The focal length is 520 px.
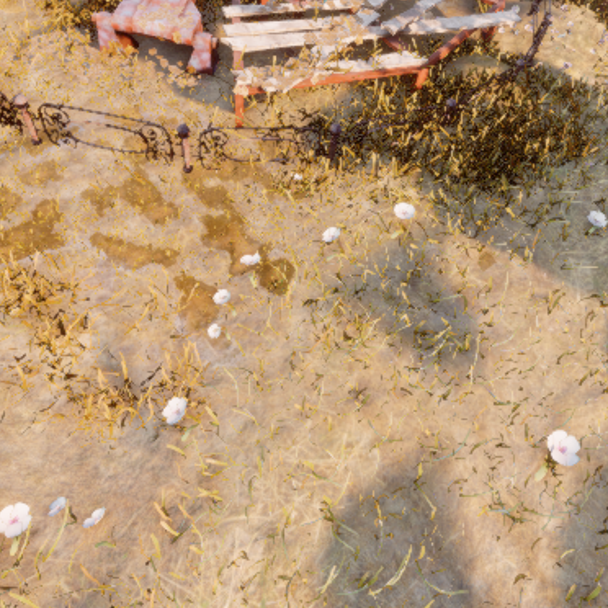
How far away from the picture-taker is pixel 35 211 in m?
6.68

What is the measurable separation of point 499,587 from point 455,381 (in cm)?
189

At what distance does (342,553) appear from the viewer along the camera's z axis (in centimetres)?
498

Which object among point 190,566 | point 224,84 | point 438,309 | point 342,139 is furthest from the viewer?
point 224,84

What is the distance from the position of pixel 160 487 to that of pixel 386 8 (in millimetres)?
10454

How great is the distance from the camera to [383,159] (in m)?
7.27

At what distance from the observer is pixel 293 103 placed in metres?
8.01

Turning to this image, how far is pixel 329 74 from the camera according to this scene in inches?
295

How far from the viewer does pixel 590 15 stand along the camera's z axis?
1060cm

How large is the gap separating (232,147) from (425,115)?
9.58 ft

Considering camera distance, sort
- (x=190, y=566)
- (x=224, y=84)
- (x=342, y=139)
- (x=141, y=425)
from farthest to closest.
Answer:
(x=224, y=84), (x=342, y=139), (x=141, y=425), (x=190, y=566)

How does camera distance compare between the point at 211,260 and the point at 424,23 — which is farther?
the point at 424,23

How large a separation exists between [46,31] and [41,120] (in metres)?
2.66

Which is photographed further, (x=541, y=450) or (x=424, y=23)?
(x=424, y=23)

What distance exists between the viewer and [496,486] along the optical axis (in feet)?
17.9

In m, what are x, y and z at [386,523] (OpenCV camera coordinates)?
(0.80, 1.99, 5.17)

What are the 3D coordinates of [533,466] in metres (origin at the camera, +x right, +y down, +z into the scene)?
(2.42, 1.66, 5.55)

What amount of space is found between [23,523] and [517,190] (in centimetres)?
667

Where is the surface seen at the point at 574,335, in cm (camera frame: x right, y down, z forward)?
(326, 37, 607)

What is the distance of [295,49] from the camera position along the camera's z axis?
8673 mm

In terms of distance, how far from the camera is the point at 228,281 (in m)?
6.40

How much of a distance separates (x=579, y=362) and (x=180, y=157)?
5.81 m

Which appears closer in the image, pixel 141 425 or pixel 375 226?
pixel 141 425
